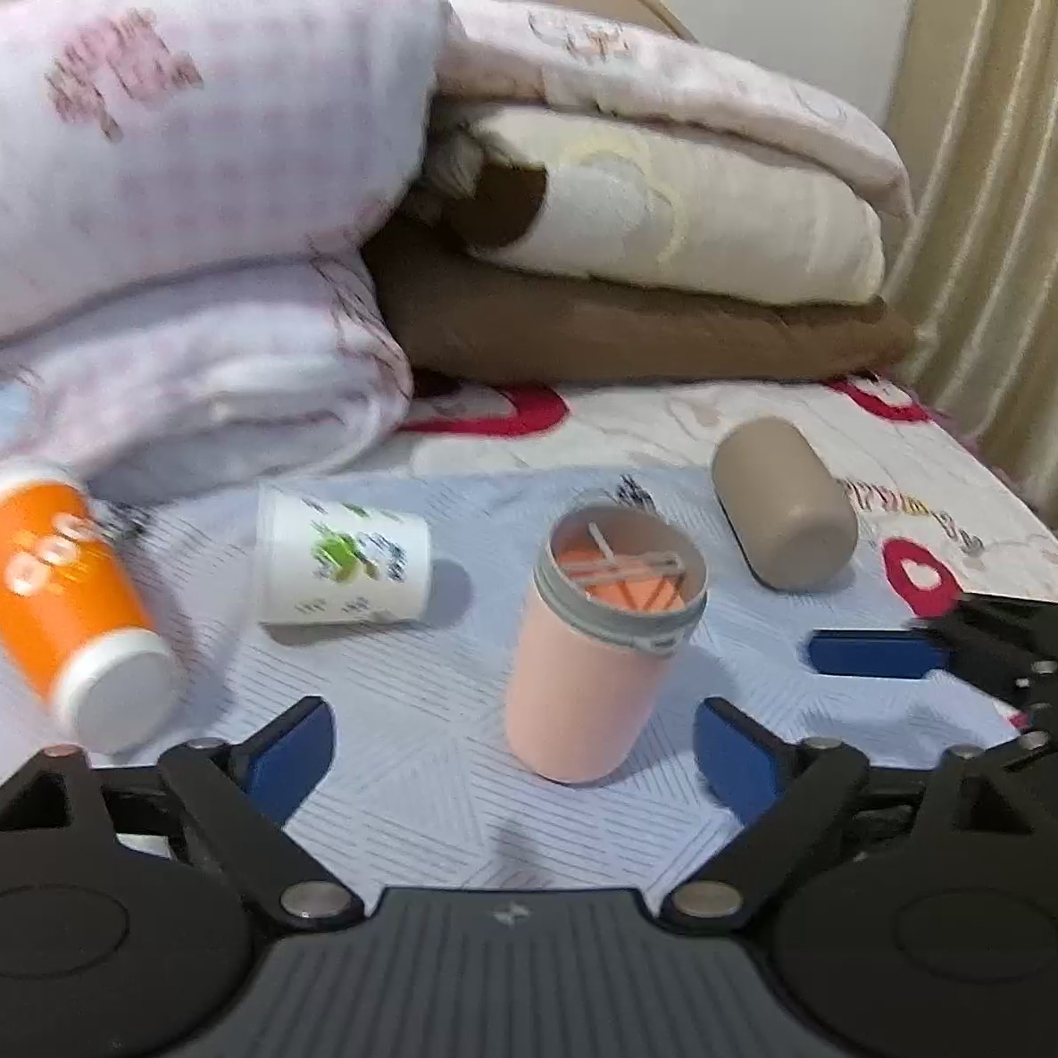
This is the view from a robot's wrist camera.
Q: Does the white printed cup located at <348, 568> stay within the width that fits between gripper fingers opened to 0.02 m?
A: no
Q: Please say whether the pink cup located at <585, 666> is too wide for gripper fingers that open to 0.032 m.
A: yes
Q: Tell me whether the taupe cup located at <781, 514> has to head closer to the camera or farther from the camera to reach the pink cup located at <585, 666>.
A: closer
Q: To get the taupe cup located at <781, 514> over to the orange cup located at <54, 599>, would it have to move closer to the camera or farther from the camera?
A: closer
Q: In the wrist camera image, does the orange cup located at <54, 599> need to be moved right or left to be at the white printed cup located at <348, 568>?
A: right
Q: With the taupe cup located at <781, 514> as the goal, is the required motion of the pink cup located at <585, 666> to the left or to the right in the image?
A: right
